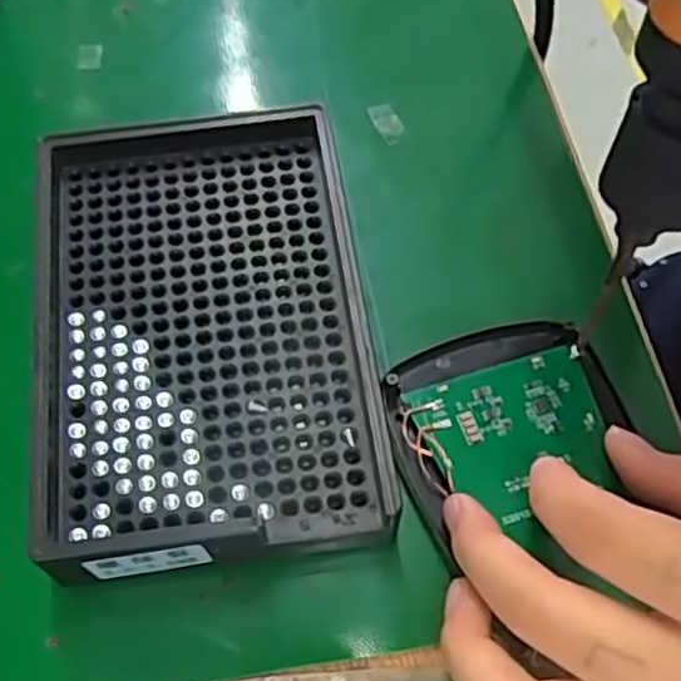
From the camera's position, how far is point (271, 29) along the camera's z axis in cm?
31.7

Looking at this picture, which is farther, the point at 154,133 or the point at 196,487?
the point at 154,133

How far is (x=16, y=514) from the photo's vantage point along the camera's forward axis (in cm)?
21.4

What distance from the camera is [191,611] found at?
202 mm

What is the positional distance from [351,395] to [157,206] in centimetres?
8.9

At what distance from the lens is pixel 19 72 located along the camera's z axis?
0.988ft

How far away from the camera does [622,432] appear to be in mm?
215

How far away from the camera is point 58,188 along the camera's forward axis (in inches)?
10.09

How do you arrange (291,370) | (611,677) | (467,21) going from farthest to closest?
1. (467,21)
2. (291,370)
3. (611,677)

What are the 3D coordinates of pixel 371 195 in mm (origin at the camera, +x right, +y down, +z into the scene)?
(10, -46, 272)

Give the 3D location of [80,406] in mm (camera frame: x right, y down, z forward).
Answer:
(-71, 19, 217)

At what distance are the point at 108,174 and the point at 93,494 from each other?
4.23 inches

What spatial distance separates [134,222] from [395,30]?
0.135 metres

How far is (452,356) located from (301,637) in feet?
0.299

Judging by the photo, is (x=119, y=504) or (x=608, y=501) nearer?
(x=608, y=501)

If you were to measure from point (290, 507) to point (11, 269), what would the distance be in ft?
0.406

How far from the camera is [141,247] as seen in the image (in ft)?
0.804

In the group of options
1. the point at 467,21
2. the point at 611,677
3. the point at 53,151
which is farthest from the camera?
the point at 467,21

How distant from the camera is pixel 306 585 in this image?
0.205 metres

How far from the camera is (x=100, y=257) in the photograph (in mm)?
243

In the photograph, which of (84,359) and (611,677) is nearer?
(611,677)

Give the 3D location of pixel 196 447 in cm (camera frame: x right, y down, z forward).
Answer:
(-3.8, 2.9, 21.1)

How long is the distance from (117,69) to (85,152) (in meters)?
0.062
